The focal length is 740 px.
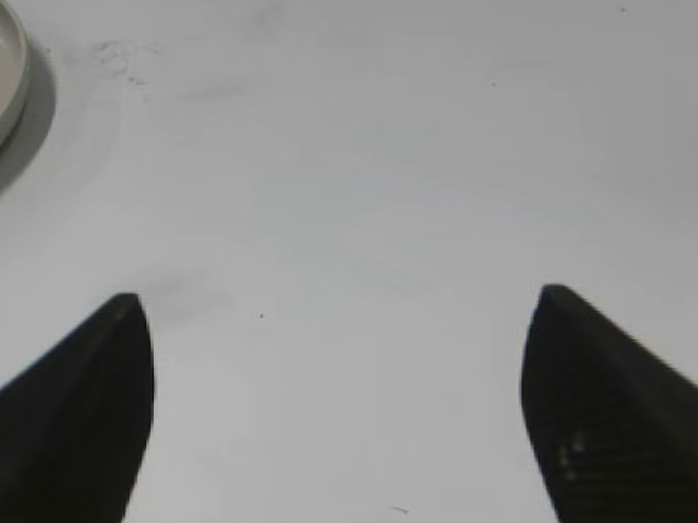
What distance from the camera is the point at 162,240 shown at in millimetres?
400

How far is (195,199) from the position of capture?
41.4cm

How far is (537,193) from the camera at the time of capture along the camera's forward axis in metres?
0.408

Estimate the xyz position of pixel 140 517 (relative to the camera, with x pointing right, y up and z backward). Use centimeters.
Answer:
(-8.8, -10.7, -32.5)

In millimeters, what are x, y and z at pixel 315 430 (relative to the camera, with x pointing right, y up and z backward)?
(-15, -76, -343)

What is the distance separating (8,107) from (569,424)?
393mm

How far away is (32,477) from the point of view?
0.078m

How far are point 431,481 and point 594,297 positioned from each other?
124mm

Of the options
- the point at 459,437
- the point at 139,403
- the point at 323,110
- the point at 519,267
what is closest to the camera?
the point at 139,403

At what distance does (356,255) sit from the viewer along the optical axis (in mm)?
391

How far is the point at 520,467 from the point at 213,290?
17.0cm

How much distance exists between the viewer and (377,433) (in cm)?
34.1

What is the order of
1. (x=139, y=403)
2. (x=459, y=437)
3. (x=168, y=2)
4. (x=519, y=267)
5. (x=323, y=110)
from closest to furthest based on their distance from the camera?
(x=139, y=403) < (x=459, y=437) < (x=519, y=267) < (x=323, y=110) < (x=168, y=2)

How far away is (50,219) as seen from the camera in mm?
410

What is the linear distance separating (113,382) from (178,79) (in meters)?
0.394

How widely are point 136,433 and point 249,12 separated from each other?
1.423 ft

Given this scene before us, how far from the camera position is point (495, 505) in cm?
32.3

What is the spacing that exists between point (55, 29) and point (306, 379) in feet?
1.024

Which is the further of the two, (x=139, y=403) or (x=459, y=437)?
(x=459, y=437)

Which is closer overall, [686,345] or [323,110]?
[686,345]

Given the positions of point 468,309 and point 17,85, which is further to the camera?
point 17,85

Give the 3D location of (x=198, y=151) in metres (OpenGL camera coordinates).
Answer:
(-0.089, 0.065, -0.432)

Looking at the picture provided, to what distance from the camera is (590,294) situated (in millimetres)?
374
